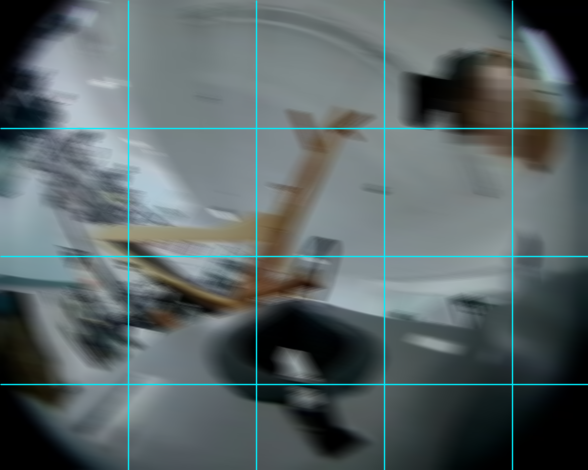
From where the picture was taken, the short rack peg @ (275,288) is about 13 centimetres away.
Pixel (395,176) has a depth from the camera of 204 centimetres.
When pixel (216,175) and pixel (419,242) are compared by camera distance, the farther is pixel (216,175).
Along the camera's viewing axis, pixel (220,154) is 294 centimetres out.
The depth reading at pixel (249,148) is 274 centimetres.
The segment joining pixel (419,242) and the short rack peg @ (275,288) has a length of 382 centimetres.
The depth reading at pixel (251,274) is 16 centimetres.
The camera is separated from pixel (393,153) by 176 centimetres.
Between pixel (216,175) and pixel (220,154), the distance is 74 centimetres.
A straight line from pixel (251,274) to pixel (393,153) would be 268 centimetres long.
